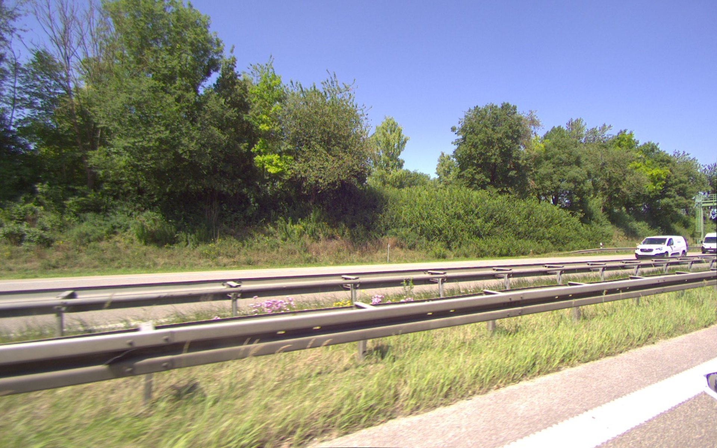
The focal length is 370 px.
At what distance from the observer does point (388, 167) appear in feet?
196

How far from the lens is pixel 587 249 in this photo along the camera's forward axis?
134 ft

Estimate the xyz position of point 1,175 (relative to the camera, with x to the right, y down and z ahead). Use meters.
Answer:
(-21.83, -3.01, 22.33)

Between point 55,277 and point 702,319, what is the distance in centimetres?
1975

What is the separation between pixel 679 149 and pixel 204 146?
78.6 metres

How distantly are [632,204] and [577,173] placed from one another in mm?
20974

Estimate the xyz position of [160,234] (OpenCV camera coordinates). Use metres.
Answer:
(-12.81, 0.46, 23.39)

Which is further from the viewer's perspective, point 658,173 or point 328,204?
point 658,173

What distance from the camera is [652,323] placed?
18.2ft

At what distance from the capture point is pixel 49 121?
24.2 metres

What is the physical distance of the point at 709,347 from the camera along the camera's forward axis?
197 inches

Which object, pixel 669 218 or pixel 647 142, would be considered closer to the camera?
pixel 647 142

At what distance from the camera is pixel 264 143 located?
28.2 meters

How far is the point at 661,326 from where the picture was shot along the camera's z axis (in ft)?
17.8

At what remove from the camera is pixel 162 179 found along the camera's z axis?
85.9 ft

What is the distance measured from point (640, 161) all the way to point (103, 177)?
70.8 m

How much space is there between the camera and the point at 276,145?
4006 cm

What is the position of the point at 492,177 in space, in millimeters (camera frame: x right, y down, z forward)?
(16891, -6123, 47466)

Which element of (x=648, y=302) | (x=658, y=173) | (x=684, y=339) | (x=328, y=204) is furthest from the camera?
(x=658, y=173)

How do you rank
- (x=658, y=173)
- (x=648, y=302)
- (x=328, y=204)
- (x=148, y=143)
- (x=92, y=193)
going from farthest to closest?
(x=658, y=173) → (x=328, y=204) → (x=92, y=193) → (x=148, y=143) → (x=648, y=302)

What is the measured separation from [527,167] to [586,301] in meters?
42.1

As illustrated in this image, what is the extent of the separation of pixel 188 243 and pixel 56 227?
7.03 m

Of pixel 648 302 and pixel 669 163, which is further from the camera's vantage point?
pixel 669 163
